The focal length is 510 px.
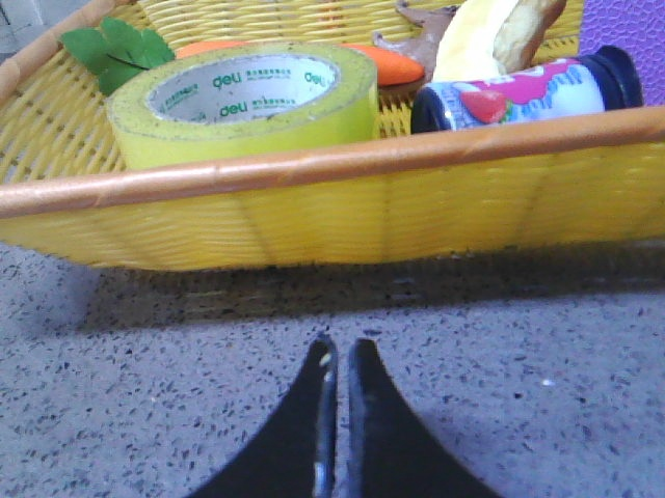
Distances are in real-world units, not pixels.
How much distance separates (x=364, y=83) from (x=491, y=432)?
0.13 m

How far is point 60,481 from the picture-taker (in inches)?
5.63

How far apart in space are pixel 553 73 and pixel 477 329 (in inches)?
4.10

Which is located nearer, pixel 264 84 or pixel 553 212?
pixel 553 212

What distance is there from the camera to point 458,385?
155 mm

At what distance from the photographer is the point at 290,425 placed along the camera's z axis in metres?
0.08

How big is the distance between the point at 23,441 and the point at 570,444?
0.519ft

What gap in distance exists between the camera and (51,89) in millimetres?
245

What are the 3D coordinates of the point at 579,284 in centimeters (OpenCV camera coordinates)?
(8.7, 1.7, 18.3)

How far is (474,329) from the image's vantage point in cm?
17.1

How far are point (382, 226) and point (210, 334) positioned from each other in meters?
0.07

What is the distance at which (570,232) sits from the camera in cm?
17.5

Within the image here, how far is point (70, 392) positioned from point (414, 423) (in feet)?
0.44

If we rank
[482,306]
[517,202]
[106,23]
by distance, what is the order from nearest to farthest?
[517,202]
[482,306]
[106,23]

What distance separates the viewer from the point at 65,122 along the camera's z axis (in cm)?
24.4

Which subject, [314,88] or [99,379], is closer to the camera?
[99,379]

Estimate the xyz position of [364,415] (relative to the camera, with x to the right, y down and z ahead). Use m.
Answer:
(0.004, 0.029, 0.083)

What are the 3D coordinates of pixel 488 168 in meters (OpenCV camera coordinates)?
(0.040, -0.018, 0.135)

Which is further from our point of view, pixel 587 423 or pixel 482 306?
pixel 482 306

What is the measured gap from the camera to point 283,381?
16.3cm

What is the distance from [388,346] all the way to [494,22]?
18.6 centimetres

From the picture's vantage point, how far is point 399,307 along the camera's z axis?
183 millimetres

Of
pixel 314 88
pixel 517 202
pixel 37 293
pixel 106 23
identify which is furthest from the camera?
pixel 106 23
